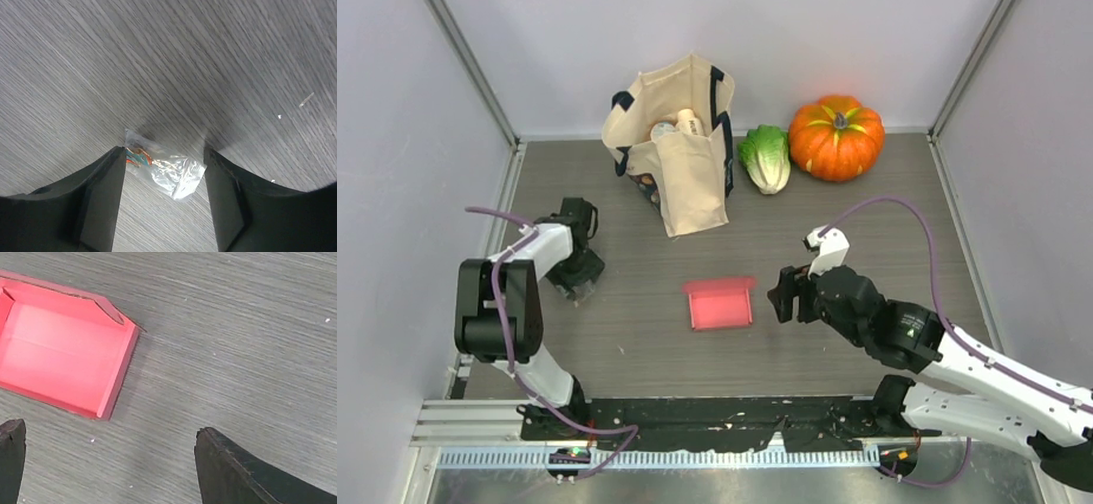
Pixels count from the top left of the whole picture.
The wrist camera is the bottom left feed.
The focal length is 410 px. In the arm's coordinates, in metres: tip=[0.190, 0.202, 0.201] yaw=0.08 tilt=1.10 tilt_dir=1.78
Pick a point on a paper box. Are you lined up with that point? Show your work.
Paper box: at (53, 348)
Going straight down, the gripper lands at: (167, 454)
Offset right in the image ~ -0.098 m
Offset up in the image ~ 0.093 m
Image right, in the arm's axes = (cos(yaw), sin(yaw)) = (cos(0.08), sin(0.08)) = (0.997, 0.080)
Image up, in the arm's axes = (-sin(yaw), cos(yaw)) = (-0.080, 0.997)
Move = offset right * image right + offset up * image up = -0.098 * (0.997, 0.080) + 0.093 * (-0.080, 0.997) = (-0.105, 0.085) m
Target = tip + move = (0.190, 0.202) + (-0.105, 0.085) = (0.085, 0.287) m
Length of the move = sqrt((-0.105)**2 + 0.085**2) = 0.135 m
Lined up (within 0.02 m)? 0.135 >= 0.02, so no
